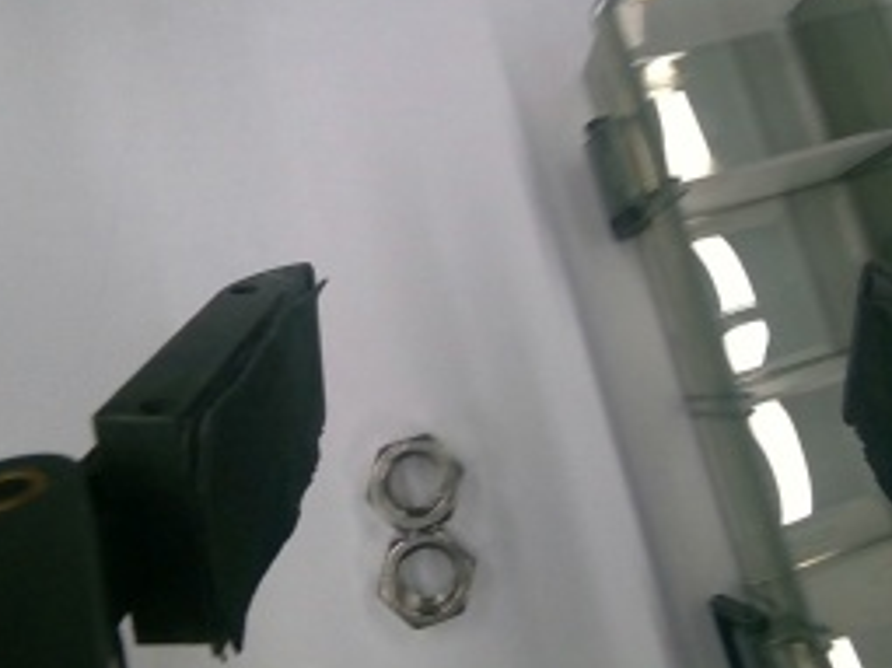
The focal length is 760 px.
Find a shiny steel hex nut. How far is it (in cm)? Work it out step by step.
Pixel: (421, 610)
Edges: (379, 580), (470, 580)
Span in pixels = 470 − 379 = 91 px
Actual span ≈ 2.1 cm
Depth = focal length × actual span ÷ span in pixels = 760 × 2.1 ÷ 91 = 17.5 cm
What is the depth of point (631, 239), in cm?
20.5
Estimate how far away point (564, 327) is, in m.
0.200
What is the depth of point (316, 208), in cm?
19.9
